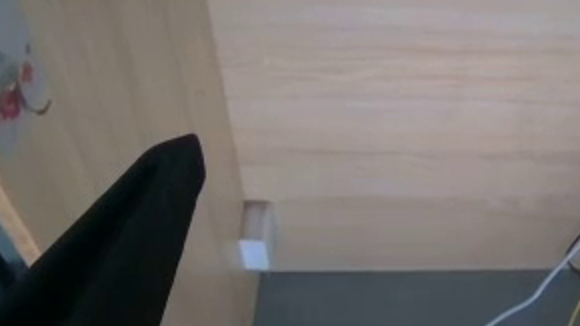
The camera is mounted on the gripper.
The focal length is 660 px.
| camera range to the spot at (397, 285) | 130 centimeters |
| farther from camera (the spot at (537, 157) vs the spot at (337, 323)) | The spot at (337, 323) |
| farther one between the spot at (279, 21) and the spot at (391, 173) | The spot at (391, 173) |
